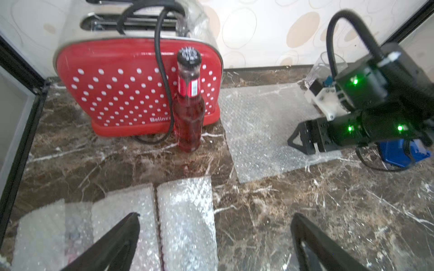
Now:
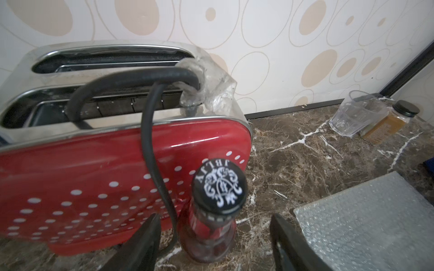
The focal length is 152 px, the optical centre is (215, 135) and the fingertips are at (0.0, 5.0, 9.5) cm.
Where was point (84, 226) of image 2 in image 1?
[118, 106]
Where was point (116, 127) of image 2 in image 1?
[140, 36]
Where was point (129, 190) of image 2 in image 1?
[146, 78]
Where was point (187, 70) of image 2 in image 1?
[178, 3]
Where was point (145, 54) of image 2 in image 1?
out of view
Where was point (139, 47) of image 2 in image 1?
out of view
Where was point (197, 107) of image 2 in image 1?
[186, 34]
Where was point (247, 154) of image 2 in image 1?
[218, 74]
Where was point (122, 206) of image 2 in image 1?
[141, 93]
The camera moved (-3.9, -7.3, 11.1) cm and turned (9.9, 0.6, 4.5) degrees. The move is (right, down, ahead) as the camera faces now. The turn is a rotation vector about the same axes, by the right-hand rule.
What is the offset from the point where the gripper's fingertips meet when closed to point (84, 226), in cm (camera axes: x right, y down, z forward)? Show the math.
In image 1: (118, 106)
Lens distortion: small, but non-square pixels can throw off triangulation
Depth by eye ≈ 15.2 cm
Right of the camera ≈ -13.2 cm
Down from the camera ≈ 8.6 cm
Offset = (right, down, depth) - fingertips = (-13.2, 8.6, 15.2) - (0.0, 5.0, 9.5) = (-13.2, 3.6, 5.7) cm
Between the fingers? no
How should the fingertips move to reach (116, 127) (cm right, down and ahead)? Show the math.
In image 1: (140, 36)
Lens distortion: small, but non-square pixels can throw off triangulation
Depth by eye ≈ 10.7 cm
Right of the camera = (x - centre x) · depth / focal length = (116 - 215) · 10.7 / 152 = -7.0 cm
Down from the camera = (y - centre y) · depth / focal length = (127 - 135) · 10.7 / 152 = -0.6 cm
Offset = (right, down, depth) - fingertips = (-7.0, -0.6, 10.7) - (0.0, 5.0, 9.5) = (-7.0, -5.6, 1.2) cm
Between the fingers? no
